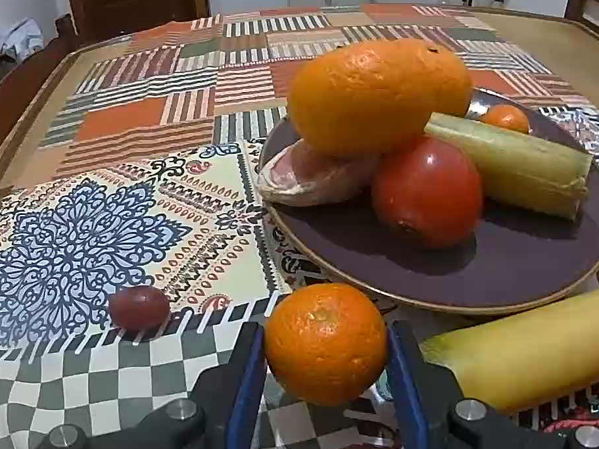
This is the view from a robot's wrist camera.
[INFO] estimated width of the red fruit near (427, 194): 5 centimeters
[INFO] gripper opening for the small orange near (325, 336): 3 centimeters
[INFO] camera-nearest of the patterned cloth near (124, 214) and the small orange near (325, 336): the small orange
